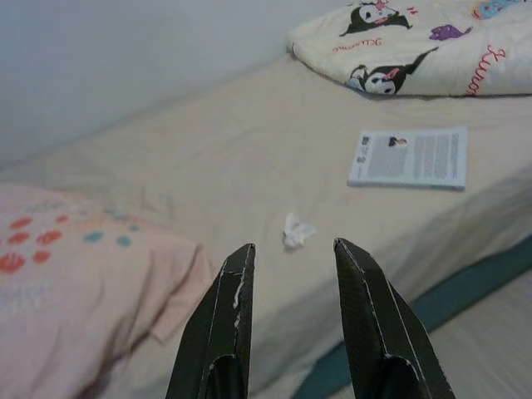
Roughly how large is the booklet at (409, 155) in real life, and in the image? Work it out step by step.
Physical span ≈ 19.4 cm
Edge pixels: (356, 154), (466, 158)
Span in pixels = √((466 − 356)² + (158 − 154)²) = 110 px
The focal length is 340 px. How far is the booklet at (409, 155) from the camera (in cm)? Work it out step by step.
Depth = focal length × physical span / span in pixels = 340 × 19.4 / 110 = 60.0 cm
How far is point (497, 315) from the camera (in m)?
0.83
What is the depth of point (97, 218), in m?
0.57
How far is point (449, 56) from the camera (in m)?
0.74
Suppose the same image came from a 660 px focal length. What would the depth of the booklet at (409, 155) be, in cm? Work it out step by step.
Depth = focal length × physical span / span in pixels = 660 × 19.4 / 110 = 116.4 cm
